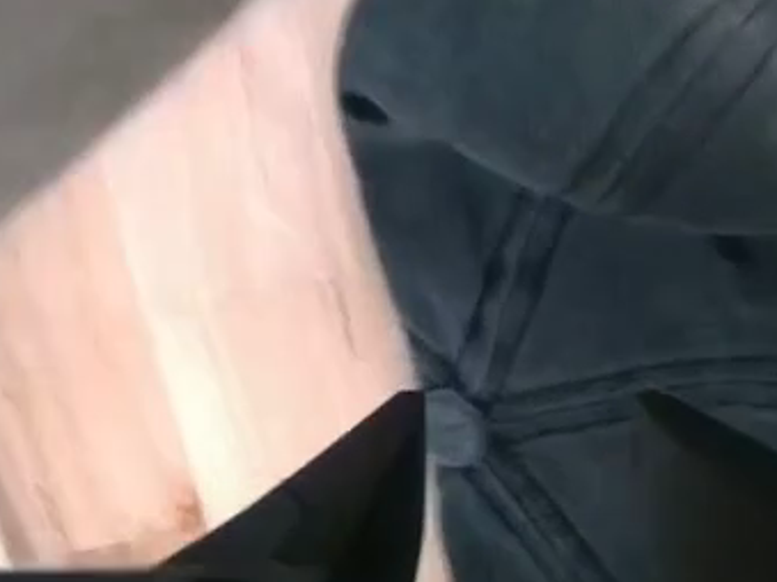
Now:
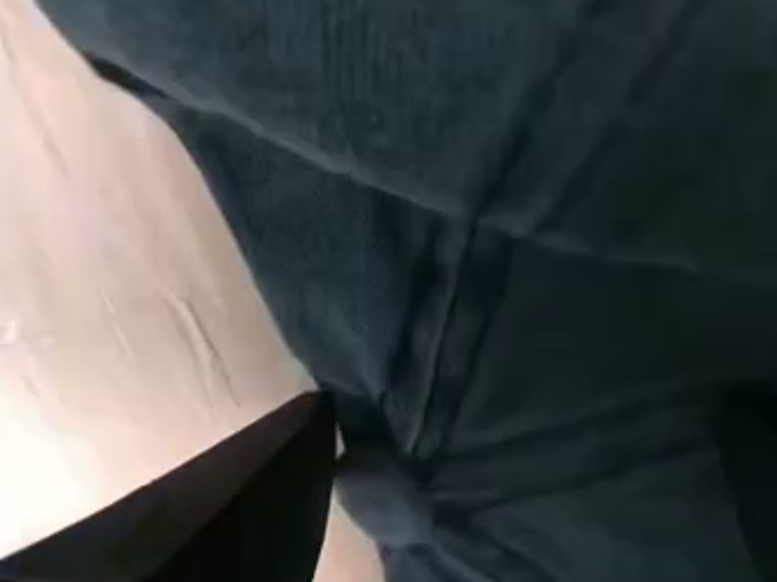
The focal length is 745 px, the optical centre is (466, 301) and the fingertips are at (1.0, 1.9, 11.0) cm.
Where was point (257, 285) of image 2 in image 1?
[384, 276]
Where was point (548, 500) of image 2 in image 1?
[562, 438]
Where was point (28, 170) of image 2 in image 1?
[243, 181]
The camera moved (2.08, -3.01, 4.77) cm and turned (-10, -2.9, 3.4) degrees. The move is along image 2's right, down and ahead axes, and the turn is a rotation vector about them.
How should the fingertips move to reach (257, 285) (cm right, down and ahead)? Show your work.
In image 1: (384, 276)
Lens distortion: small
With the camera's turn undone = (384, 276) rotated by (10, 2.9, -3.4) degrees = (415, 148)
Parallax in x = 415 - 257 = 158 px
Pixels from centre = 415 - 466 = -51 px
Depth = (focal length * move right - pixels from centre * move ahead) / parallax = (745 * 2.08 - (-51) * 4.77) / 158 = (1549.6 - (-243.27)) / 158 = 1792.87 / 158 = 11.3 cm
Right of the camera = (x - centre x) * depth / focal length = (257 - 466) * 11.3 / 745 = -3.2 cm
Down from the camera = (y - centre y) * depth / focal length = (285 - 301) * 11.3 / 745 = -0.2 cm
From the fingertips = (right, down, depth) - fingertips = (-3.2, -0.2, 11.3) - (1.0, 1.9, 11.0) = (-4.2, -2.1, 0.3) cm
Between the fingers? no
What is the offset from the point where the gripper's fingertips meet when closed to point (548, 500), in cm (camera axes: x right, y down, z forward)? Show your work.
In image 1: (562, 438)
Lens distortion: small
With the camera's turn undone = (562, 438) rotated by (10, 2.9, -3.4) degrees = (603, 300)
Parallax in y = 300 - 500 = -200 px
Pixels from centre = 300 - 301 = -1 px
Depth = (focal length * move down - pixels from centre * move ahead) / parallax = (745 * (-3.01) - (-1) * 4.77) / (-200) = (-2242.45 - (-4.77)) / (-200) = -2237.68 / (-200) = 11.2 cm
Right of the camera = (x - centre x) * depth / focal length = (548 - 466) * 11.2 / 745 = 1.2 cm
Down from the camera = (y - centre y) * depth / focal length = (500 - 301) * 11.2 / 745 = 3.0 cm
From the fingertips = (right, down, depth) - fingertips = (1.2, 3.0, 11.2) - (1.0, 1.9, 11.0) = (0.2, 1.1, 0.2) cm
Between the fingers? maybe
